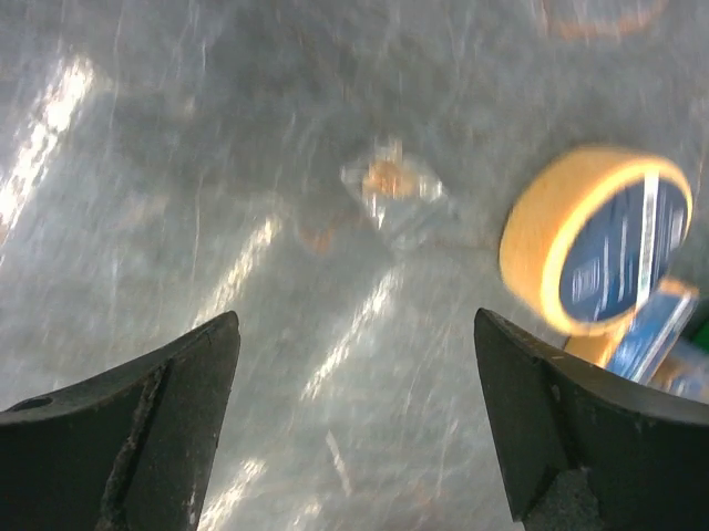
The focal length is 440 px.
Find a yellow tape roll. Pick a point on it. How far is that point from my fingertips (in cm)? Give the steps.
Where the fingertips would meet: pixel (354, 323), depth ≈ 14.9 cm
Yellow tape roll: pixel (594, 190), depth ≈ 21.7 cm
Ahead = object depth − fingertip depth = 21.7 − 14.9 = 6.8 cm
Right of the fingertips ≈ 11.9 cm
Down from the fingertips ≈ -5.8 cm
Total distance = √(ahead² + right² + down²) = √(6.8² + 11.9² + (-5.8)²) = 14.9 cm
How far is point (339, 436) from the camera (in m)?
0.277
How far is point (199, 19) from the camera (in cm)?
15.6
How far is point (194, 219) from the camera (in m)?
0.186
